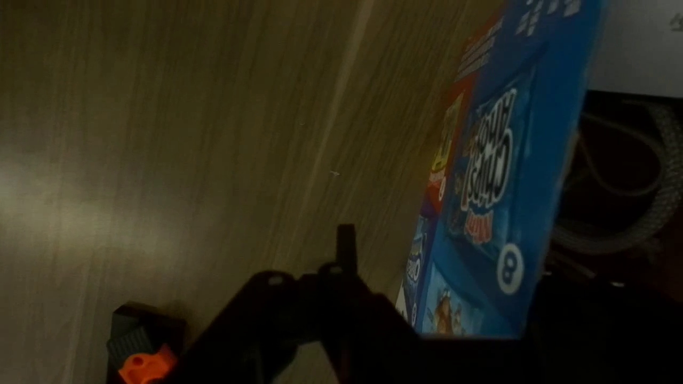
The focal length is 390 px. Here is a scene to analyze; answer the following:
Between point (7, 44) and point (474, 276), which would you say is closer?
point (474, 276)

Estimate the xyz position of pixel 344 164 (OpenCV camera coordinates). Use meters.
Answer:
(0.001, -0.025, 0.324)

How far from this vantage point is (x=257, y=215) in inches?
13.41

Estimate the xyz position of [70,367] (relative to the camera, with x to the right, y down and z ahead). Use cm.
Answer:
(-27.7, 17.6, 39.6)

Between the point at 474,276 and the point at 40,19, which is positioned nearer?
the point at 474,276

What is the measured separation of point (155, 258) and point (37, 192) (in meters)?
0.12

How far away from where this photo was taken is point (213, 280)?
359mm

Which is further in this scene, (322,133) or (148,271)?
(148,271)

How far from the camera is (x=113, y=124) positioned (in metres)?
0.33

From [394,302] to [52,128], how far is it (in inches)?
13.14

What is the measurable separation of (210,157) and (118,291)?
0.16 metres

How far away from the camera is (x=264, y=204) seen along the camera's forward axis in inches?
13.30

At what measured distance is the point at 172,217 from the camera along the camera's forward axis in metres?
0.35

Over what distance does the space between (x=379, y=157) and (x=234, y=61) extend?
139 millimetres

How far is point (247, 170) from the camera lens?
332 mm

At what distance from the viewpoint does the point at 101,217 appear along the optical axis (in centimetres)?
35.3

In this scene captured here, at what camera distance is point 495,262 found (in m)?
0.13
